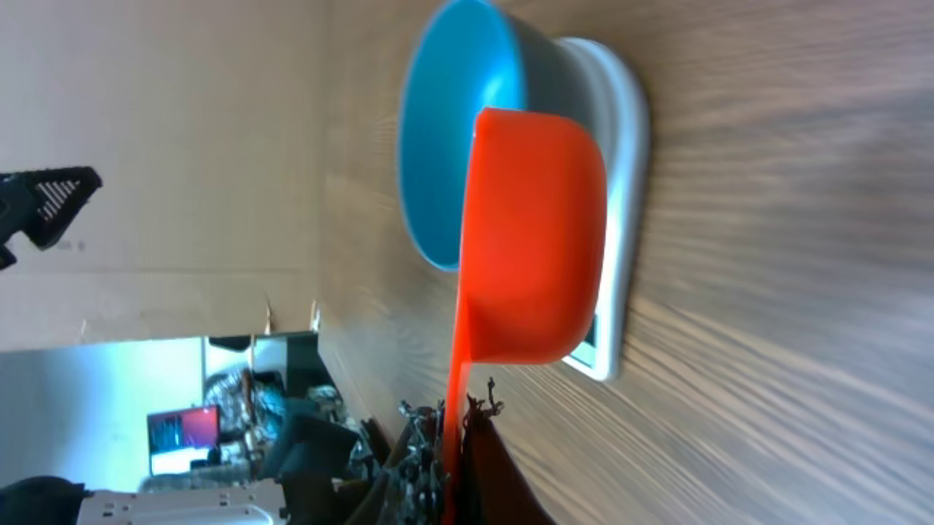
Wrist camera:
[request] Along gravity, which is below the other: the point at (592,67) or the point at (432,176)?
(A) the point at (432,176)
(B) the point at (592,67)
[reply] (B)
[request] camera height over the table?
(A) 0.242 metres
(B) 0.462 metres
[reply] (A)
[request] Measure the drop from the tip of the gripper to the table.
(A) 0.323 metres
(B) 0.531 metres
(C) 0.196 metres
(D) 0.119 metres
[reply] (C)
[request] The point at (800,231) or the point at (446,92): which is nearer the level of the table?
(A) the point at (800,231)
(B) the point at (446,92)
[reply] (A)
